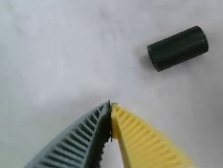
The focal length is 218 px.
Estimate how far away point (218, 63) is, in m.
0.143
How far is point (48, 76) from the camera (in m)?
0.152
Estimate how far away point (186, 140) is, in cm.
13.5
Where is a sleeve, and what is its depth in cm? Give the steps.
Pixel: (177, 47)
Edges: (150, 60), (206, 37)
Apparent span = sqrt((206 - 150)^2 + (60 - 37)^2) = 61 px
True span ≈ 3.6 cm
Distance = focal length * true span / apparent span = 218 * 3.6 / 61 = 12.9 cm
